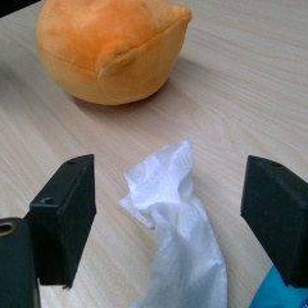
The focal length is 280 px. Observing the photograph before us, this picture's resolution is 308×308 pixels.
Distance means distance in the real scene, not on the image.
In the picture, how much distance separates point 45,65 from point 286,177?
237 millimetres

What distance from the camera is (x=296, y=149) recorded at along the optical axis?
0.22m

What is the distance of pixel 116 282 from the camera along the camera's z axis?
0.17 m

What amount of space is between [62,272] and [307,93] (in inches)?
10.51

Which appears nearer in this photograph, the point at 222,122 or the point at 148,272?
the point at 148,272

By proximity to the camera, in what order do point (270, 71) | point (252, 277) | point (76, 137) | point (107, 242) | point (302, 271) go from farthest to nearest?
1. point (270, 71)
2. point (76, 137)
3. point (107, 242)
4. point (252, 277)
5. point (302, 271)

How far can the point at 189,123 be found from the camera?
0.26m

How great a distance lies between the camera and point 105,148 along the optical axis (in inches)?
9.80

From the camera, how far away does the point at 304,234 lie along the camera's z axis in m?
0.07

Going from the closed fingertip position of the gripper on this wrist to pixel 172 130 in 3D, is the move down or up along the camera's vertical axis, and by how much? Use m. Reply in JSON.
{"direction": "up", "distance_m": 0.028}

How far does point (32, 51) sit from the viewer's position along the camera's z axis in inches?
15.62

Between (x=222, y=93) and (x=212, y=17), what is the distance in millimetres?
171

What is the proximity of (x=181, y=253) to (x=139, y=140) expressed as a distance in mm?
117

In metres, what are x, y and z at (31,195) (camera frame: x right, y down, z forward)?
(-0.101, 0.034, 0.225)

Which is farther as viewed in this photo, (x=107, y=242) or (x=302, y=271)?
(x=107, y=242)

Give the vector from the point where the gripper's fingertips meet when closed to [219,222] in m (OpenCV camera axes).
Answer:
(0.039, 0.040, 0.077)

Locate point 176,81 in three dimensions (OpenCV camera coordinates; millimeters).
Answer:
(24, -78, 302)

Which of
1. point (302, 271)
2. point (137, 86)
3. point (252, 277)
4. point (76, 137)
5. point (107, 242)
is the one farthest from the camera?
point (76, 137)

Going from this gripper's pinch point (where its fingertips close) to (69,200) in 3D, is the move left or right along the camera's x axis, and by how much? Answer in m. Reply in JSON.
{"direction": "left", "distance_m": 0.026}

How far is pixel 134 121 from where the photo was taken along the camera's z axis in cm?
26.8

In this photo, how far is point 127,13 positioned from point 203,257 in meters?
0.18

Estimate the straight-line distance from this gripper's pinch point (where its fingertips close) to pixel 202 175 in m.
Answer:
0.11

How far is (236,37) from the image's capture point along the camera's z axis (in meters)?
0.34

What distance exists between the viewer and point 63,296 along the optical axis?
17.0 centimetres

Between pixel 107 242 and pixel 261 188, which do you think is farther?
pixel 107 242

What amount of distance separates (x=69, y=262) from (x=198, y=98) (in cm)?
23.1

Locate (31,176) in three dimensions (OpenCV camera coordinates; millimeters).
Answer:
(-107, 20, 238)
